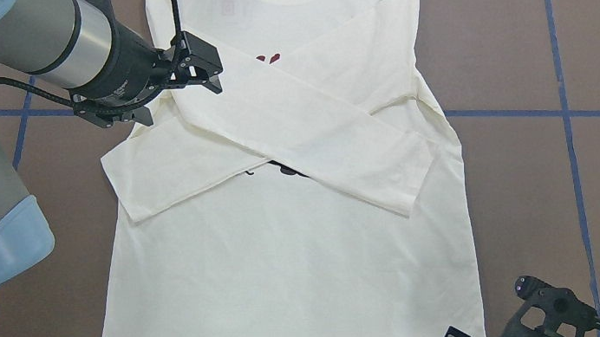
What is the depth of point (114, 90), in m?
0.537
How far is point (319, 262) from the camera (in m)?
0.819
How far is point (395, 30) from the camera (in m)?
0.933
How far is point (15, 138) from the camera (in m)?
0.882
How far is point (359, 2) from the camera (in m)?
0.972
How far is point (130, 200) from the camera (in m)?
0.841
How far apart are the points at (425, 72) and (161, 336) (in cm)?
53.8
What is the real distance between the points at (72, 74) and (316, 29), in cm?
51.8
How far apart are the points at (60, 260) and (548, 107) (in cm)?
73.1
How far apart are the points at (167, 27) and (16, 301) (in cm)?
44.8
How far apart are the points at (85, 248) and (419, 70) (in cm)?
54.4
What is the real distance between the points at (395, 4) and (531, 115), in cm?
26.9
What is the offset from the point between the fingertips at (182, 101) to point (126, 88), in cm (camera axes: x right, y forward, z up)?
-2.1, -13.8, -0.8
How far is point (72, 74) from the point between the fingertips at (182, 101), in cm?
19.7
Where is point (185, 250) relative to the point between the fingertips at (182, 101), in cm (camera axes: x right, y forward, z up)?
-2.5, 13.9, -18.3
